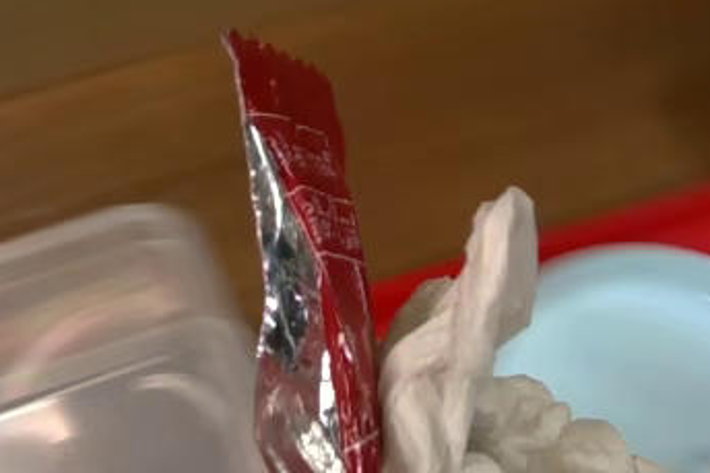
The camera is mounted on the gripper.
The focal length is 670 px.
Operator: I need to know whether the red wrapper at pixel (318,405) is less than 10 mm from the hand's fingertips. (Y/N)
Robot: N
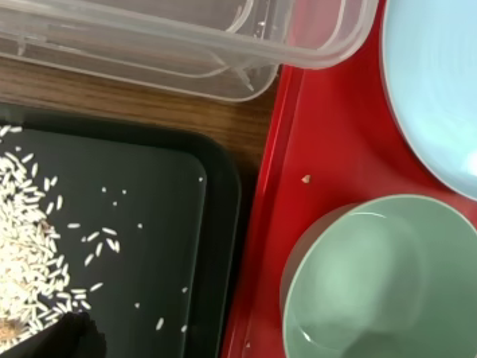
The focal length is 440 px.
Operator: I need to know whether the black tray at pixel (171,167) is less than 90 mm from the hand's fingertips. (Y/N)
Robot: N
